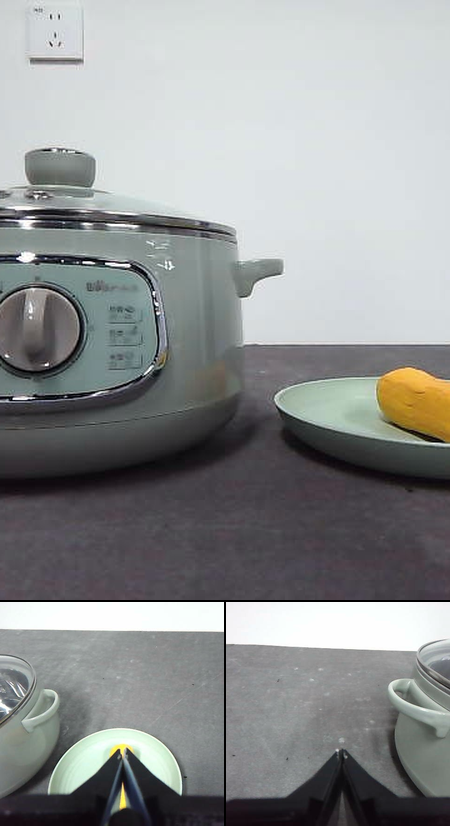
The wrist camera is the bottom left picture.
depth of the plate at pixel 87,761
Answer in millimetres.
373 mm.
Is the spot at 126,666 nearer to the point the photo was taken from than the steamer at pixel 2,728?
No.
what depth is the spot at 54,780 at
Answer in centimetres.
33.9 cm.
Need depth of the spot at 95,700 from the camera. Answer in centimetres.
50.3 cm.
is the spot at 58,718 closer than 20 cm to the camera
No.
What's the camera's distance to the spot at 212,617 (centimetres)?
63.7 cm.
